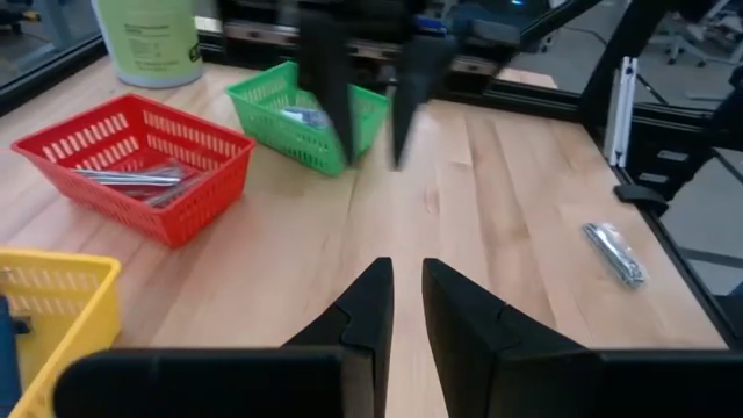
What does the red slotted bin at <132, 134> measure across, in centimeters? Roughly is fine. 15 cm
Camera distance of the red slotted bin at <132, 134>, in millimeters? 372 mm
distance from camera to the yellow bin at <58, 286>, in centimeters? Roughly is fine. 23 cm
